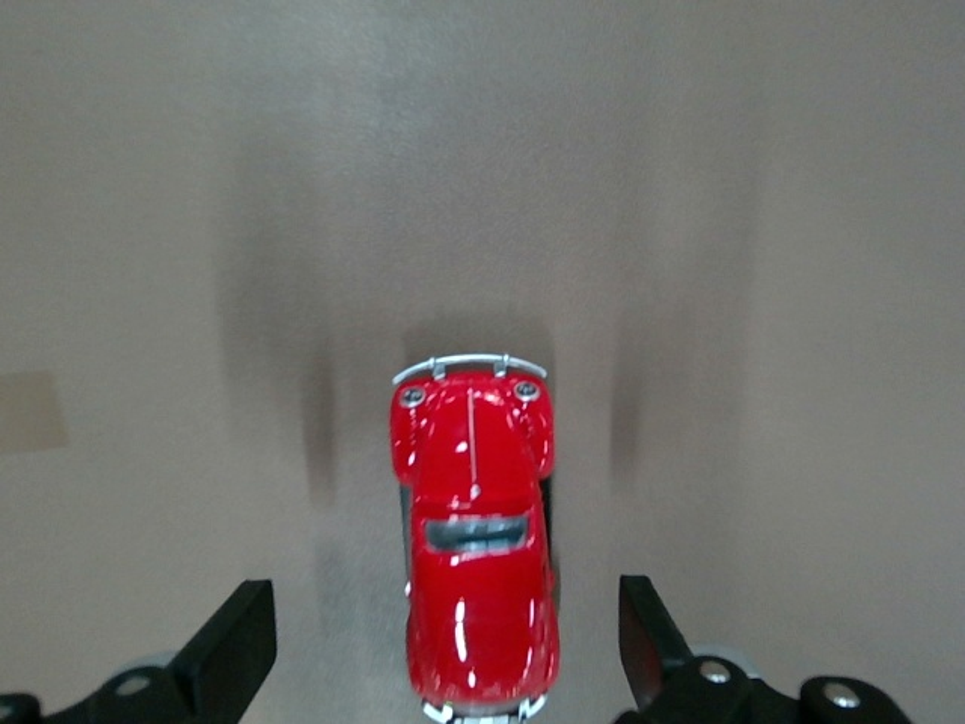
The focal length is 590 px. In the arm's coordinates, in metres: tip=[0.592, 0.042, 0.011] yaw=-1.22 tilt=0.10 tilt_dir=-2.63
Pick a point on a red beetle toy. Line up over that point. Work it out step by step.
Red beetle toy: pixel (477, 543)
Where the gripper would land: (450, 589)
Gap right in the image ≈ 0.008 m
Gap up in the image ≈ 0.022 m
Image right, in the arm's axes = (cos(yaw), sin(yaw)) = (cos(-1.22), sin(-1.22)) = (0.344, -0.939)
Image up, in the arm's axes = (-sin(yaw), cos(yaw)) = (0.939, 0.344)
Move = gap right * image right + gap up * image up = 0.008 * (0.344, -0.939) + 0.022 * (0.939, 0.344) = (0.023, 0.000) m
Goal = tip + move = (0.592, 0.042) + (0.023, 0.000) = (0.615, 0.042) m
Length of the move = sqrt(0.023^2 + 0.000^2) = 0.023 m
Lined up to begin with (within 0.02 m)? 0.023 >= 0.02, so no
